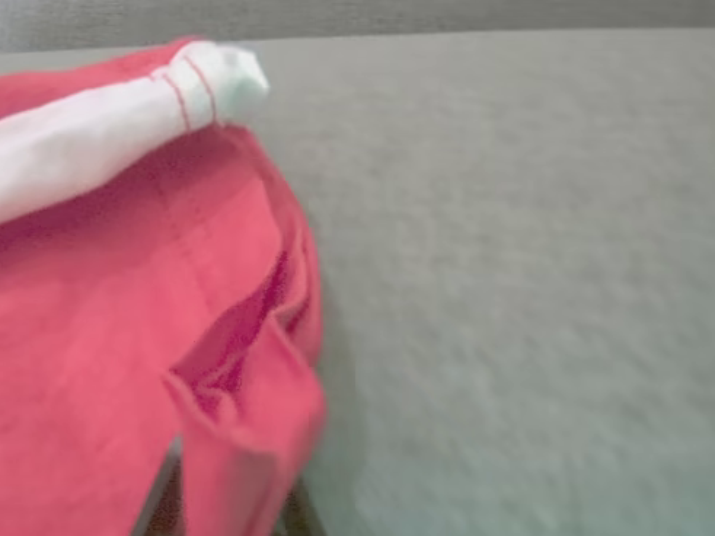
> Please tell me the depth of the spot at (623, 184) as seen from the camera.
about 15.0 centimetres
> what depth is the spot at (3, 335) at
about 10.4 centimetres
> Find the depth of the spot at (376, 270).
about 12.9 centimetres
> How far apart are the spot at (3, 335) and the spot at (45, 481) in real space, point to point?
about 2.8 centimetres
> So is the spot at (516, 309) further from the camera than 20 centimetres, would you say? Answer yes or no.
no
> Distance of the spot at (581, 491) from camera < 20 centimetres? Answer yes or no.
yes
